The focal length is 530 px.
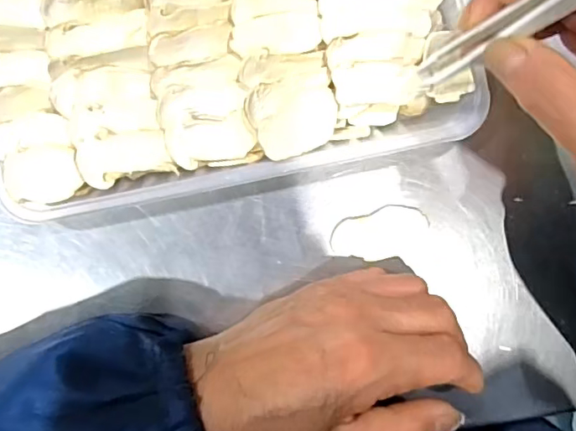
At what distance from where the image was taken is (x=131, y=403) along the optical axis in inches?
8.66

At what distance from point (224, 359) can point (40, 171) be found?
0.119 m

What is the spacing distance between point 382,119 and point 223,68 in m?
0.084

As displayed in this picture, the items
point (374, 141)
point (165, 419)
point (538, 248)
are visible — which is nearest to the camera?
point (165, 419)

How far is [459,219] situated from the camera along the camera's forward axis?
0.916 feet

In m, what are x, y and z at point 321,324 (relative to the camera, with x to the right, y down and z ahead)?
(0.014, 0.046, 0.230)

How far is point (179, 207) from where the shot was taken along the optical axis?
27.2cm

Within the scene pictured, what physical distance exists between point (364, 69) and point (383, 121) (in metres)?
0.034

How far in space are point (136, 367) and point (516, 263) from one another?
198mm

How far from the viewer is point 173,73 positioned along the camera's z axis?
0.234 m

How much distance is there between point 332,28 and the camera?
23.8 cm

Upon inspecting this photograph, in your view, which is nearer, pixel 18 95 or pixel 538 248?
pixel 18 95

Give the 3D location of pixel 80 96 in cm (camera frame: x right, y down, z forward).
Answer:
(-9.4, -5.4, 23.3)

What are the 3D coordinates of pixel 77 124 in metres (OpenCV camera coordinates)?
(-0.095, -0.042, 0.233)

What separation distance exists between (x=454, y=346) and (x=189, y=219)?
14.0 centimetres

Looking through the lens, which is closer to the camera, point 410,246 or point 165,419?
point 165,419

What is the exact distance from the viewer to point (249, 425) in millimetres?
224

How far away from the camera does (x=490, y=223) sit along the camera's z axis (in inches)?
11.06

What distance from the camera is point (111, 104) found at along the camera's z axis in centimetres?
23.6

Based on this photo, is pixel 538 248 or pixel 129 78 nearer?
pixel 129 78

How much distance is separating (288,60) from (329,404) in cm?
14.9

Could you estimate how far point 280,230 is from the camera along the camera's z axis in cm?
27.7

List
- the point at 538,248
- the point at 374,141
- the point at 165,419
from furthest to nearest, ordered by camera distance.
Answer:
the point at 538,248
the point at 374,141
the point at 165,419
